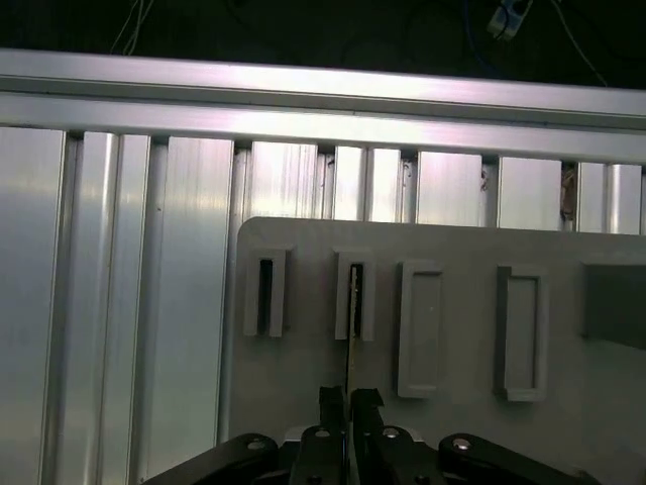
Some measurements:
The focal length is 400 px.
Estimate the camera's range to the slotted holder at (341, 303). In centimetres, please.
16.7 cm
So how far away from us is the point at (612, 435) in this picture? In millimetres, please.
182 mm
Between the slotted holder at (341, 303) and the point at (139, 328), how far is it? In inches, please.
3.8 in
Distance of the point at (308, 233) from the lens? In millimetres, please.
183 mm
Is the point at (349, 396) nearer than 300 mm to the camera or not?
yes
